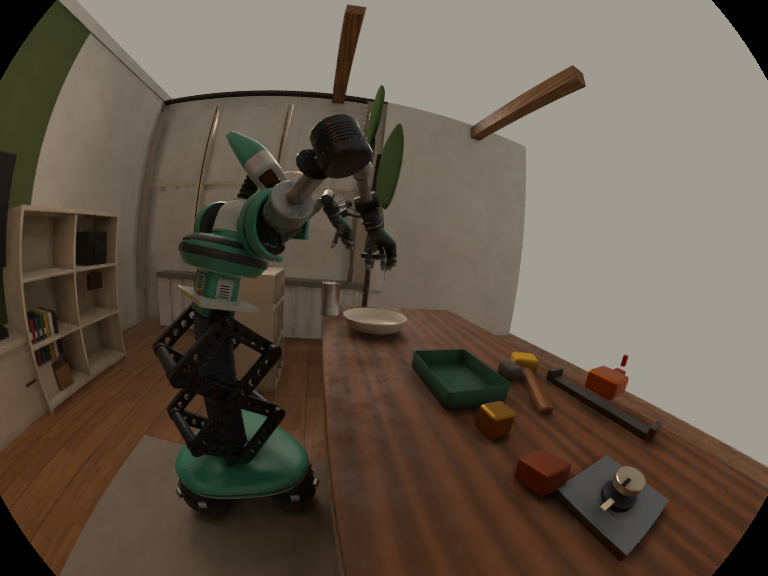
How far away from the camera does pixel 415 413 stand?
1.428 feet

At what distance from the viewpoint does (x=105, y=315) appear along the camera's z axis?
1257 mm

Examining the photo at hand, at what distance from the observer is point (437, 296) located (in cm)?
333.0

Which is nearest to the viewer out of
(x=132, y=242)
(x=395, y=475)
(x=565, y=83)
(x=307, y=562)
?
(x=395, y=475)

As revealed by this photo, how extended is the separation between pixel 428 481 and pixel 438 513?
55 millimetres

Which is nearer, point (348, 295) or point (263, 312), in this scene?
point (263, 312)

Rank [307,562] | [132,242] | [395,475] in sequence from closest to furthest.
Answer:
1. [395,475]
2. [307,562]
3. [132,242]

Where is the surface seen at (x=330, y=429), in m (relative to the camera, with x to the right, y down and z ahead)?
(-0.084, 0.222, 0.367)

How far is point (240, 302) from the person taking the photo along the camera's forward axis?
71.2 cm

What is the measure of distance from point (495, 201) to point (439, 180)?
2.952 feet

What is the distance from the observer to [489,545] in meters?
0.17

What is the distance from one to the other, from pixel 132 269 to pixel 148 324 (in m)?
0.71

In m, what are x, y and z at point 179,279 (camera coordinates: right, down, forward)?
(-2.266, -0.094, 2.302)

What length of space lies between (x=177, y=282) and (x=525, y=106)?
4201 millimetres

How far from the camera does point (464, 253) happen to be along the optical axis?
3.33 meters

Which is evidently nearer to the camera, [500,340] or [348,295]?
[500,340]

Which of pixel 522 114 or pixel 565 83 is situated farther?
pixel 522 114

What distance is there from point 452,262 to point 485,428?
10.104ft

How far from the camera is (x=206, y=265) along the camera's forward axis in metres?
0.57

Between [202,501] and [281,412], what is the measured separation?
491mm

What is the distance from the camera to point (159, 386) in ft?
4.38

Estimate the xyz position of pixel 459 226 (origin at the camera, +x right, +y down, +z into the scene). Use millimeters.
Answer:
(977, -796, 3249)

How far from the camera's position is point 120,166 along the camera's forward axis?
157.0 cm
